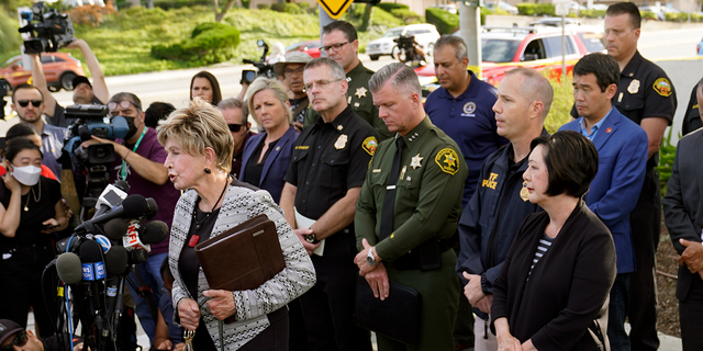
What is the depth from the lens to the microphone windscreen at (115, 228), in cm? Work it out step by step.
Edges: (103, 228), (128, 228)
True size parallel to the image plane ≈ 11.6 cm
Size in pixels = 128 - 103 = 25 px
Focal length ≈ 630 px
Distance = focal length × true size / size in pixels = 630 × 11.6 / 25 = 292.3 cm
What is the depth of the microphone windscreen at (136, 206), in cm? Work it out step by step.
Edges: (121, 204), (147, 204)
True size parallel to the image plane ≈ 12.2 cm
Size in pixels = 147 - 121 = 26 px
Distance = focal length × true size / size in pixels = 630 × 12.2 / 26 = 295.6 cm
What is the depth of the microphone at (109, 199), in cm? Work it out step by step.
Edges: (124, 180), (96, 216)
True size parallel to the image plane ≈ 22.6 cm
Size in pixels = √((124 - 96)² + (216 - 180)²) = 46 px
Distance = focal length × true size / size in pixels = 630 × 22.6 / 46 = 309.5 cm
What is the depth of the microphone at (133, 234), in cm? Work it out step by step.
Edges: (135, 220), (135, 249)
True size parallel to the image plane ≈ 14.1 cm
Size in pixels = 249 - 220 = 29 px
Distance = focal length × true size / size in pixels = 630 × 14.1 / 29 = 306.3 cm
